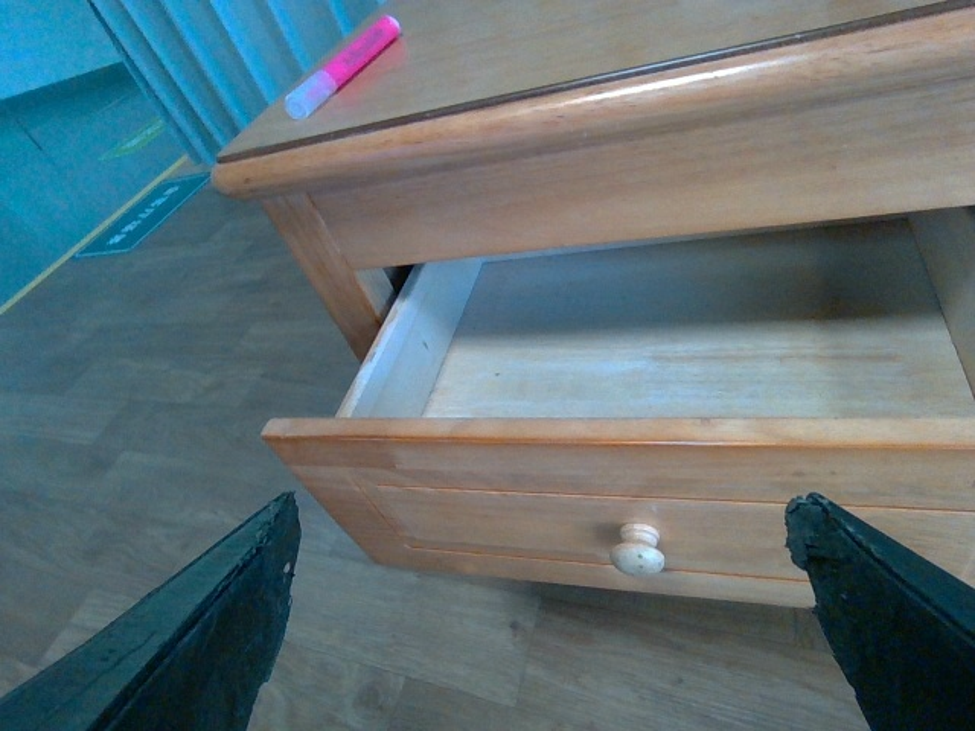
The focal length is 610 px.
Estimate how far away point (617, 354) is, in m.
0.417
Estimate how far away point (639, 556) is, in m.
0.270
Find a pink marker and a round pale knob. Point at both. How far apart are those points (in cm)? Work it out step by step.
Pink marker: pixel (381, 34), depth ≈ 40.1 cm
Round pale knob: pixel (637, 556), depth ≈ 27.0 cm
Difference in the image plane ≈ 33.7 cm
Depth difference = 40.1 − 27.0 = 13.1 cm
Distance = √(difference in the image plane² + depth difference²) = √(33.7² + 13.1²) = 36.2 cm
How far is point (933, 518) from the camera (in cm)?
23.0
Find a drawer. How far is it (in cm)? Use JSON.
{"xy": [540, 404], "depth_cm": 40.9}
